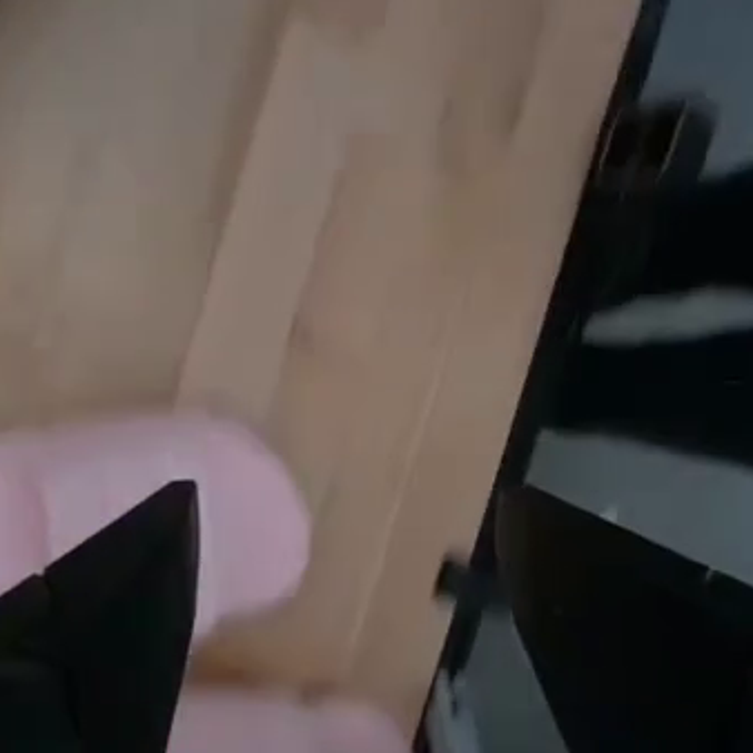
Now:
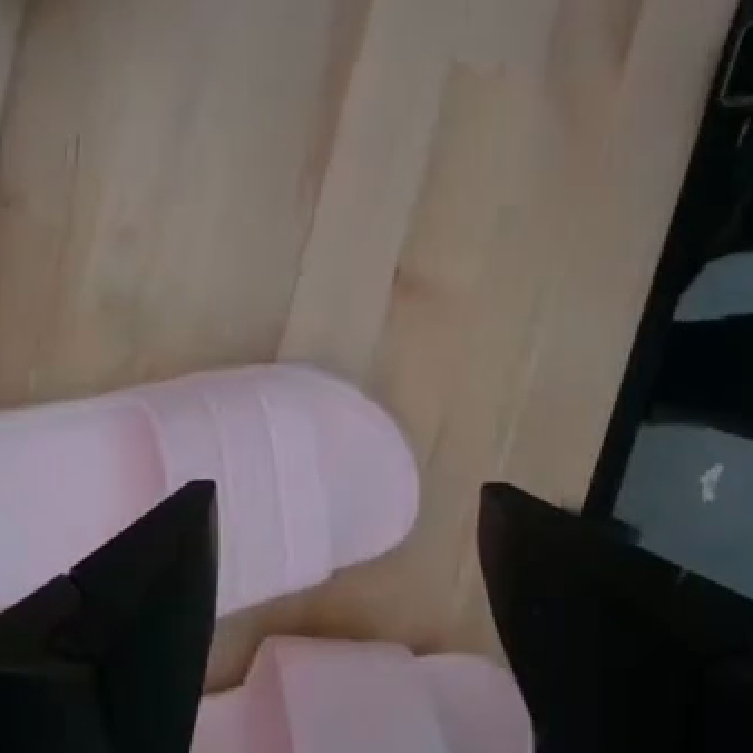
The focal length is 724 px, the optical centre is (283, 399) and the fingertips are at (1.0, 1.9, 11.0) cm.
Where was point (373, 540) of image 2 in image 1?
[262, 586]
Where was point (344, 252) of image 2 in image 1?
[242, 303]
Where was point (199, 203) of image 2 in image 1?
[98, 250]
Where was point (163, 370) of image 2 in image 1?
[54, 413]
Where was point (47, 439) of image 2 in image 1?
out of view
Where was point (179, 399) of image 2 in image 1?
[69, 443]
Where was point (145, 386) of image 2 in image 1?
[35, 429]
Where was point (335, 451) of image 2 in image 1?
[226, 498]
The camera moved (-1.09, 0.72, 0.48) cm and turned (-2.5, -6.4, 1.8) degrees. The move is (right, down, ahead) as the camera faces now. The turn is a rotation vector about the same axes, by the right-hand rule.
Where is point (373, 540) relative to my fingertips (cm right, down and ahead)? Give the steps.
In image 1: (262, 586)
Lens distortion: small
Corrected for the turn = (262, 586) rotated by (2.5, 6.4, -1.8) degrees = (348, 553)
Parallax in x = 348 − 373 = -25 px
Pixels from centre = 348 − 283 = 65 px
Depth = (focal length × move right − pixels from centre × move ahead) ÷ parallax = (724 × (-1.09) − 65 × 0.48) ÷ (-25) = (-789.16 − 31.2) ÷ (-25) = -820.36 ÷ (-25) = 32.8 cm
Right of the camera = (x − centre x) × depth ÷ focal length = (373 − 283) × 32.8 ÷ 724 = 4.1 cm
Down from the camera = (y − centre y) × depth ÷ focal length = (540 − 399) × 32.8 ÷ 724 = 6.4 cm
From the fingertips = (right, down, depth) − fingertips = (4.1, 6.4, 32.8) − (1.0, 1.9, 11.0) = (3.1, 4.5, 21.8) cm
Would the fingertips close on that exact spot? no
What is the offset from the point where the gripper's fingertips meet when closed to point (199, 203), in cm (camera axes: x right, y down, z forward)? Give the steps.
In image 1: (98, 250)
Lens distortion: small
Corrected for the turn = (98, 250) rotated by (2.5, 6.4, -1.8) degrees = (176, 225)
Parallax in x = 176 − 199 = -23 px
Pixels from centre = 176 − 283 = -107 px
Depth = (focal length × move right − pixels from centre × move ahead) ÷ parallax = (724 × (-1.09) − (-107) × 0.48) ÷ (-23) = (-789.16 − (-51.36)) ÷ (-23) = -737.8 ÷ (-23) = 32.1 cm
Right of the camera = (x − centre x) × depth ÷ focal length = (199 − 283) × 32.1 ÷ 724 = -3.7 cm
Down from the camera = (y − centre y) × depth ÷ focal length = (203 − 399) × 32.1 ÷ 724 = -8.7 cm
From the fingertips = (right, down, depth) − fingertips = (-3.7, -8.7, 32.1) − (1.0, 1.9, 11.0) = (-4.7, -10.6, 21.1) cm
Would the fingertips close on that exact spot? no
